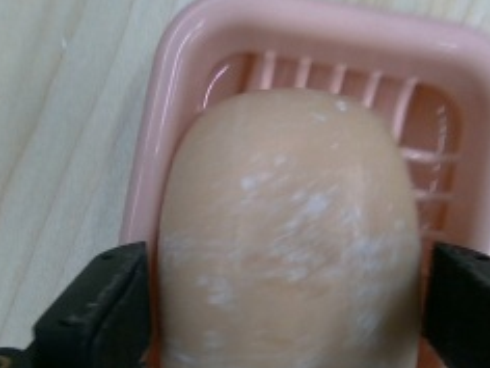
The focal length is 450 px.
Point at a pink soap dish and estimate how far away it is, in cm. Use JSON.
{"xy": [428, 71], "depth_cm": 10.6}
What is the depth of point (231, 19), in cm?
10.6
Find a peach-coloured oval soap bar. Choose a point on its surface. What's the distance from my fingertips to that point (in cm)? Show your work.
Where the fingertips would meet: at (287, 275), depth ≈ 11.4 cm
Peach-coloured oval soap bar: at (289, 244), depth ≈ 7.7 cm
Ahead = object depth − fingertip depth = 7.7 − 11.4 = -3.7 cm
Right of the fingertips ≈ -0.3 cm
Down from the fingertips ≈ -0.8 cm
Total distance = √(ahead² + right² + down²) = √((-3.7)² + (-0.3)² + (-0.8)²) = 3.8 cm
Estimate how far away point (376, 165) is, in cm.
8.1
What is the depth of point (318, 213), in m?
0.077
